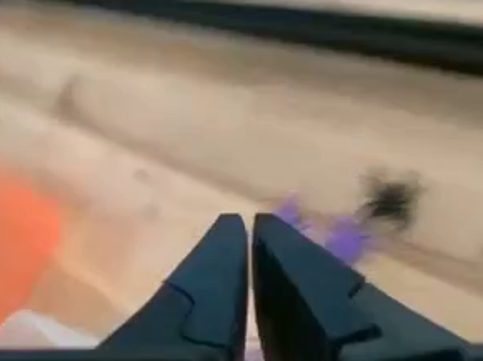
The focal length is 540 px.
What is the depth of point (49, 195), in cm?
39.8
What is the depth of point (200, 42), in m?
0.37
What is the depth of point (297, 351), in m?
0.07
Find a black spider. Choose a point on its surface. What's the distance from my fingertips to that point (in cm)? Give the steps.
Where the fingertips would meet: pixel (254, 235), depth ≈ 10.9 cm
Black spider: pixel (388, 203), depth ≈ 25.9 cm
Forward = object depth − fingertip depth = 25.9 − 10.9 = 15.0 cm
Right of the fingertips ≈ 7.9 cm
Down from the fingertips ≈ 1.1 cm
Straight-line distance = √(forward² + right² + down²) = √(15.0² + 7.9² + 1.1²) = 17.0 cm
